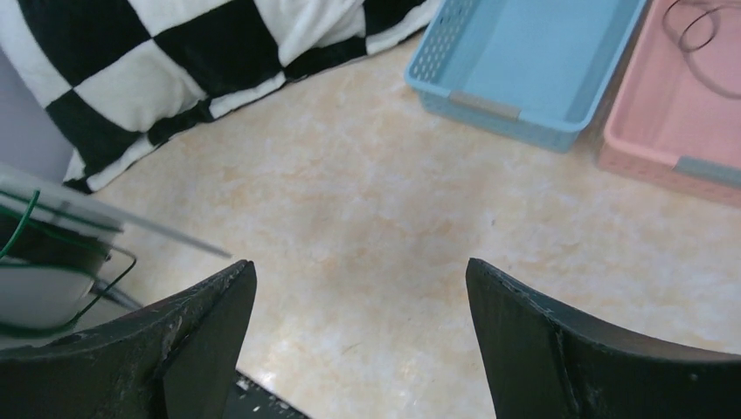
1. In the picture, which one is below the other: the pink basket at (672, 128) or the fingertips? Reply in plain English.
The fingertips appear below the pink basket at (672, 128) in the picture.
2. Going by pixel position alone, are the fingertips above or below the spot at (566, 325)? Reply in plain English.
In the photo, the fingertips are above the spot at (566, 325).
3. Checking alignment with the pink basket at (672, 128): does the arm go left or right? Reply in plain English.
With respect to the fingers, the pink basket at (672, 128) is located on the right.
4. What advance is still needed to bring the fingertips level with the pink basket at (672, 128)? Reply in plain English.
Along the gripper's pointing direction, the pink basket at (672, 128) lies ahead of the fingertips by 25.9 centimeters.
